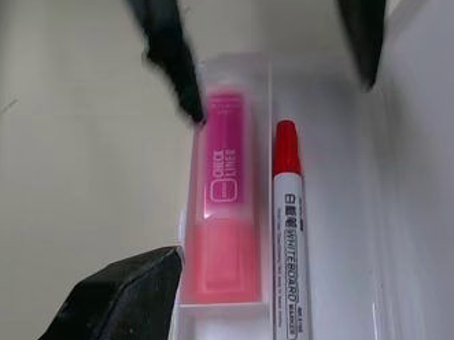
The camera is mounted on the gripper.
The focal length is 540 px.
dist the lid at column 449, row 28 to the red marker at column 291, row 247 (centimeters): 11.1
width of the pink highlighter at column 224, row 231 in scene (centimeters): 2.7
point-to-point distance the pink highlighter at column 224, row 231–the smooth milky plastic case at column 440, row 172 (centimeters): 9.2
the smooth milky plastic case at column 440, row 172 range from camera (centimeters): 21.3
